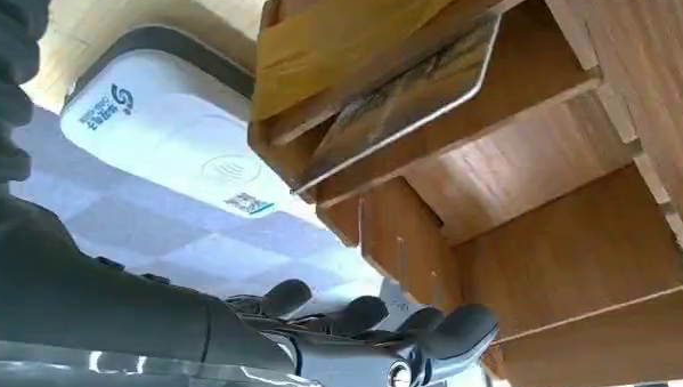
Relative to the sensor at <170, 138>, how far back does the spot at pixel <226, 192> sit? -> about 4.4 cm
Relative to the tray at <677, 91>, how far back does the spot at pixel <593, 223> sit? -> about 3.1 cm
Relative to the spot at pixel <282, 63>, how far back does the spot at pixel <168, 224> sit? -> about 195.4 cm
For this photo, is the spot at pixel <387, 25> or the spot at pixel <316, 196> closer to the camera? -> the spot at pixel <387, 25>
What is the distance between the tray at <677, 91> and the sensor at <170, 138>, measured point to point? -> about 20.3 cm
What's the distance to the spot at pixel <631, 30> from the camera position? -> about 14.9 cm
